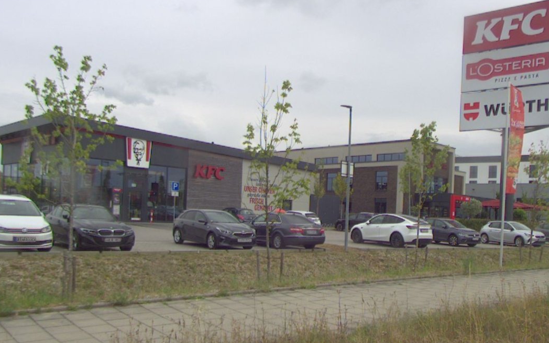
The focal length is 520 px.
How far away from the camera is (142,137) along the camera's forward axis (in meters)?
37.3

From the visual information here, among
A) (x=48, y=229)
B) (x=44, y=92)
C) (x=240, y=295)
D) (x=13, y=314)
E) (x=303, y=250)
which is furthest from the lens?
(x=303, y=250)

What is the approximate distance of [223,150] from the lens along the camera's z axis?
4204 cm

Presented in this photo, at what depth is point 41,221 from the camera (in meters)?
15.3

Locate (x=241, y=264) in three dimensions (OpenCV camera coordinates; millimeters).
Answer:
(-1059, 2958, 16966)

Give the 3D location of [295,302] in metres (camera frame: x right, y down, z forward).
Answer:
(0.32, 1.91, 7.74)

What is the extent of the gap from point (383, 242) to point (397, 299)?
1870cm

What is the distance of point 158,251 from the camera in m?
16.7

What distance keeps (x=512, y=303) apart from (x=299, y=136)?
284 inches

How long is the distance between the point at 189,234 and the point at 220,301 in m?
13.1

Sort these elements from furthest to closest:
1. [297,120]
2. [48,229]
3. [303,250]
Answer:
[303,250]
[48,229]
[297,120]

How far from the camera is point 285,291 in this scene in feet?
28.4

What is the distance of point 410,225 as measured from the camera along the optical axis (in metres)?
24.1

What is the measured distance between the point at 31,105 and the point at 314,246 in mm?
13394

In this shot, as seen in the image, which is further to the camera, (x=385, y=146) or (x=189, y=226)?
(x=385, y=146)

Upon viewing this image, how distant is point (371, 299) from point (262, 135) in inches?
259

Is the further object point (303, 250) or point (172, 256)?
point (303, 250)

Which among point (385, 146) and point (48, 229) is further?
point (385, 146)

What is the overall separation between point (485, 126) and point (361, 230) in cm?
2625

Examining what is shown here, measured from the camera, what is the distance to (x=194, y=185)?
4035 cm

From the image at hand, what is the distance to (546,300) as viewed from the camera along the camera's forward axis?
330 inches

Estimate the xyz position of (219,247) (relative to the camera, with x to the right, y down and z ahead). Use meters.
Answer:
(-2.06, 2.77, 19.45)

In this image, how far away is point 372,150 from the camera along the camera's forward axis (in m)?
62.5
